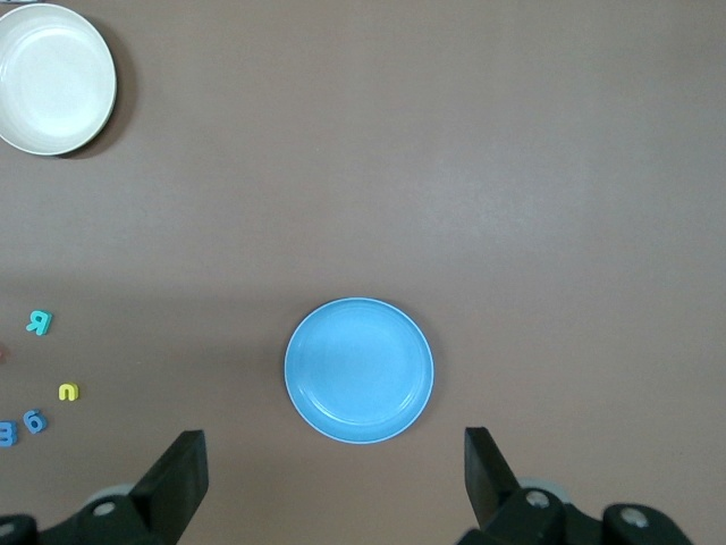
**Question:** Please tell me whether pixel (490, 446) or pixel (129, 345) is farther from the camera.
**Answer:** Pixel (129, 345).

**Question:** Guess how far pixel (437, 403) is from the lens. In meters, please. Round it.
**Answer:** 0.60 metres.

**Question:** Straight-line distance, pixel (584, 413) to pixel (490, 446) in meters? Round it.
**Answer:** 0.54 metres.

**Question:** the depth at pixel (128, 105) in meters? Round it.
**Answer:** 0.60 metres.

**Question:** Estimate the true distance between pixel (437, 403) and pixel (391, 24). In meters, please. Round it.
**Answer:** 0.51 metres.

